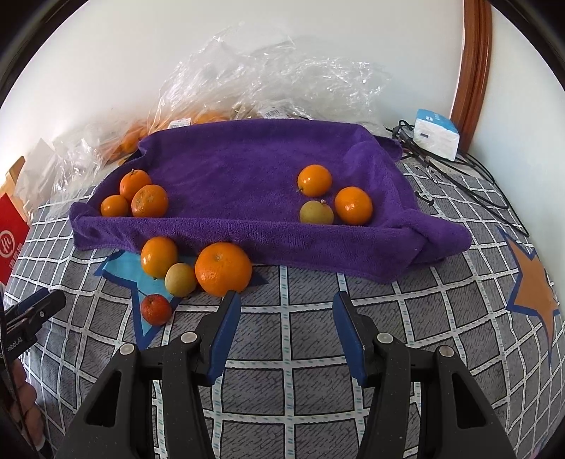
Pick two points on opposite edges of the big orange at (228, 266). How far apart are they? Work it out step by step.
Actual span ≈ 3.9 cm
Opposite edges: (195, 274), (251, 262)
Apparent span = sqrt((251 - 195)^2 + (274 - 262)^2) = 57 px
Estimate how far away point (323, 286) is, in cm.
15.4
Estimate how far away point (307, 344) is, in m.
0.127
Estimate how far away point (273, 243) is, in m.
0.150
